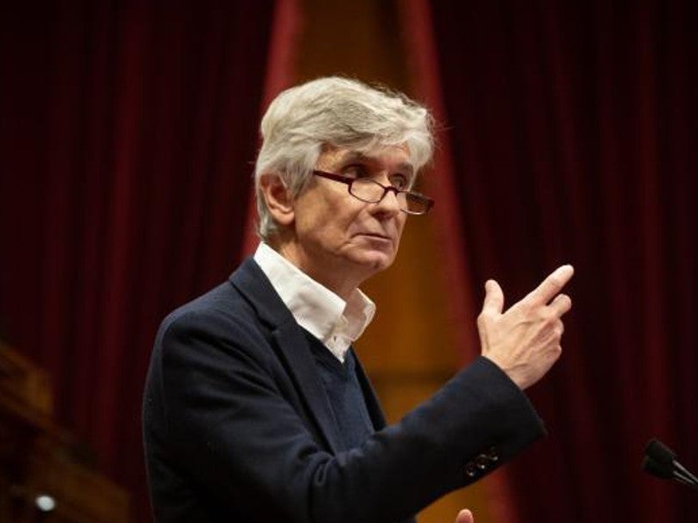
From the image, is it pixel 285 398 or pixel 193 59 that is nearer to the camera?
pixel 285 398

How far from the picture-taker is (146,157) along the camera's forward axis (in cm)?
1173

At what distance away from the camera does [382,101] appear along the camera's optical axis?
14.3 ft

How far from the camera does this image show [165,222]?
11658 millimetres

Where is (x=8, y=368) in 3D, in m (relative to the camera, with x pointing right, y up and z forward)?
(-0.75, -0.23, 7.20)

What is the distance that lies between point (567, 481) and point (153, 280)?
5.33ft

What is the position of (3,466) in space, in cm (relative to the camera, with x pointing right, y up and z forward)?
(-75, -44, 714)

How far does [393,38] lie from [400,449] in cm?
880

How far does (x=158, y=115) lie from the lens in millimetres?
11765

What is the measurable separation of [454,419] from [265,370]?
29cm

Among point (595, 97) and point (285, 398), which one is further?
point (595, 97)

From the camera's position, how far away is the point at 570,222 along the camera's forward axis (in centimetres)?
1151

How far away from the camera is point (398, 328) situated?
12.2 m

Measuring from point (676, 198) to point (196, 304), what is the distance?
7.49 metres

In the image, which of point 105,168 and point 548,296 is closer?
point 548,296

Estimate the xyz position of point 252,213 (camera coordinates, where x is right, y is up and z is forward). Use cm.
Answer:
(-34, 17, 1167)

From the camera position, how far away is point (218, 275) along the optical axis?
11.5 m

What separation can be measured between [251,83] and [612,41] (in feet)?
4.26

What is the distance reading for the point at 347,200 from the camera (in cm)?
432

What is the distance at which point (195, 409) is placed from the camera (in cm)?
390

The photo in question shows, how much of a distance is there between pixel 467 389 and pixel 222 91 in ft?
26.1
